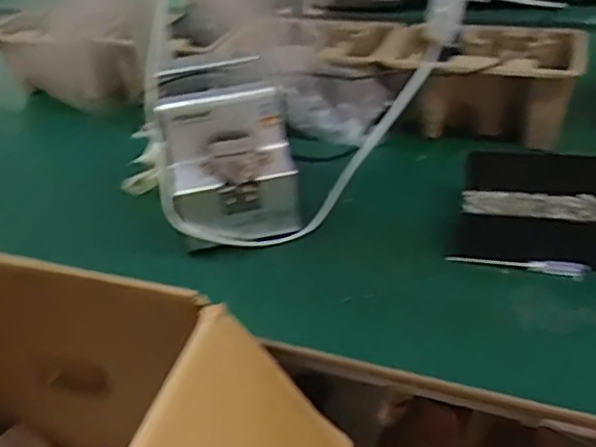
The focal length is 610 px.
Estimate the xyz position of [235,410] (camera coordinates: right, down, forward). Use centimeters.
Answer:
(-4.8, 14.5, 47.2)

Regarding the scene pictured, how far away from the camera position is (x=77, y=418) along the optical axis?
67.0cm

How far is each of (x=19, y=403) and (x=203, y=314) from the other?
0.354 meters

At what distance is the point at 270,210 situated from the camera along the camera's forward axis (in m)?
0.617

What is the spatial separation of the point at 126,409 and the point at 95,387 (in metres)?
0.046

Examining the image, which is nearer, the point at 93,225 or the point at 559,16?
the point at 93,225

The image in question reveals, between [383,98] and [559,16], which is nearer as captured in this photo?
[383,98]

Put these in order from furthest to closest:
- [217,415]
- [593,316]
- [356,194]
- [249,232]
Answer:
[356,194] → [249,232] → [593,316] → [217,415]

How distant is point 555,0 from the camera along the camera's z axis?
3.788 feet

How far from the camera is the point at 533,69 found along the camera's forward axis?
69.6 centimetres

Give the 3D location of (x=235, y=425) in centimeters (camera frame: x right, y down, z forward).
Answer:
(-4.8, 15.5, 46.8)

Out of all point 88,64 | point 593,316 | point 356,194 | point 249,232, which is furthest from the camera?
point 88,64

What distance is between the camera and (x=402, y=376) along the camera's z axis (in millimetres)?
507

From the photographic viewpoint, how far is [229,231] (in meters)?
0.615

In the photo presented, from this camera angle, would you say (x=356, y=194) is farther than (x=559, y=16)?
No

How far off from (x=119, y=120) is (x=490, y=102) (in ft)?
1.838

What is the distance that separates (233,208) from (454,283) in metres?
0.224

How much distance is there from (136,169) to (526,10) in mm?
782

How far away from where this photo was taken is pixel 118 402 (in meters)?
0.641

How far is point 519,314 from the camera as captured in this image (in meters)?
0.555

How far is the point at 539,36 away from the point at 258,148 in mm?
403

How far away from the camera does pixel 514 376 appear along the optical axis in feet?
1.918

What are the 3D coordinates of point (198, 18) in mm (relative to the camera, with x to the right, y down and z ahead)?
(-120, -247, 732)
